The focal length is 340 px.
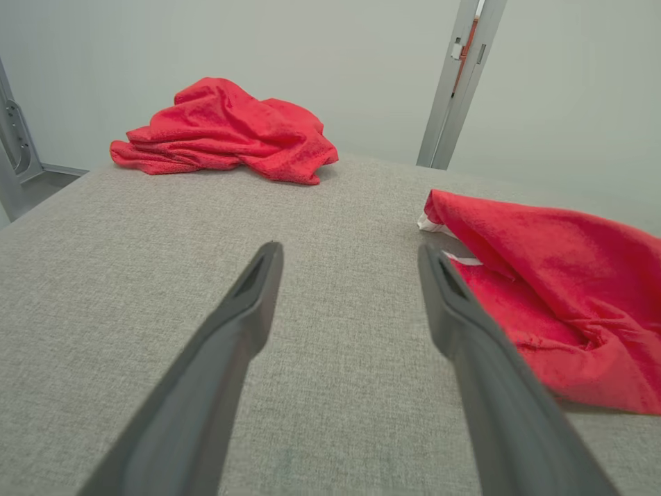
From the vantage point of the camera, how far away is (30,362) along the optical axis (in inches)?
7.20

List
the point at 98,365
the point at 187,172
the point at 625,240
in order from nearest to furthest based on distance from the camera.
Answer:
the point at 98,365 < the point at 625,240 < the point at 187,172

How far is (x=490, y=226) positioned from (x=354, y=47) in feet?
1.813

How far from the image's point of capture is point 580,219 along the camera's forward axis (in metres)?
0.220

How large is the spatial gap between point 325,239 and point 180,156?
182 millimetres

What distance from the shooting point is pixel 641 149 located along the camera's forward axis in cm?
67.0

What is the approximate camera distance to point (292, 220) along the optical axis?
299 mm

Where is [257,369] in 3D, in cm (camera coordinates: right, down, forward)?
(-4.0, 6.8, 19.2)

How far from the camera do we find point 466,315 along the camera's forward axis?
79 millimetres

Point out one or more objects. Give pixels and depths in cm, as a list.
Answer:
- shorts [590,296]: 22.5 cm
- crumpled garment [229,129]: 36.2 cm

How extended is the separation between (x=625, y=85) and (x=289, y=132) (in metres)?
0.691

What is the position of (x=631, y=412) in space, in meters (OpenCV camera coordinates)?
(0.178, 0.097, 0.192)

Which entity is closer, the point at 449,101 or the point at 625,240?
the point at 625,240

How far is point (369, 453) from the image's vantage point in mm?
167

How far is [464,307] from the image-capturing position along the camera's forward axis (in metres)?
0.081

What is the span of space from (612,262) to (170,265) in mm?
304

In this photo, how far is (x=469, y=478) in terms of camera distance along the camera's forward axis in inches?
6.45

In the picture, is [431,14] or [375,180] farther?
[431,14]
